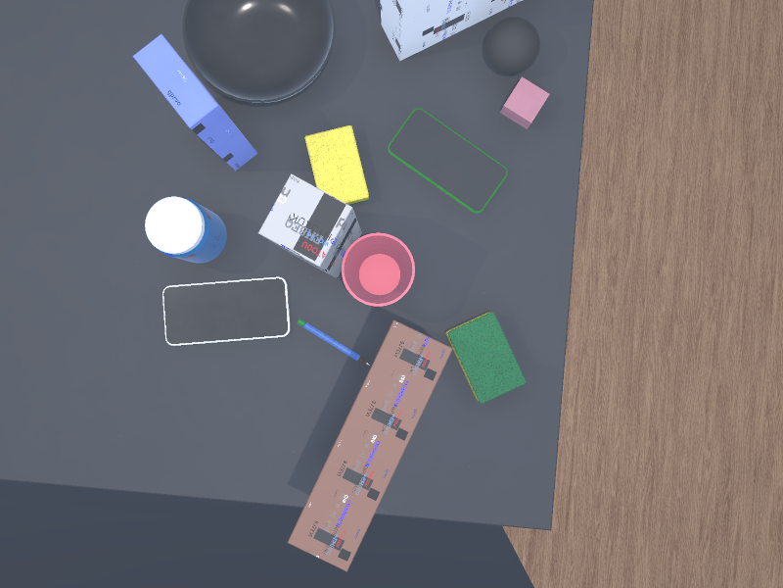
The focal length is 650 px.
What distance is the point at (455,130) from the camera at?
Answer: Approximately 831 mm.
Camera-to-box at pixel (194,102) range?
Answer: Approximately 641 mm.
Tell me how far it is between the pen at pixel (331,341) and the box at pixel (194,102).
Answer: Approximately 326 mm.
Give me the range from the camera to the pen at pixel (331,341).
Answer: Approximately 814 mm.
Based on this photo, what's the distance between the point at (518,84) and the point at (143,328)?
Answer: Approximately 564 mm.
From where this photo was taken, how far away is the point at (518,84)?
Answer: Approximately 805 mm.
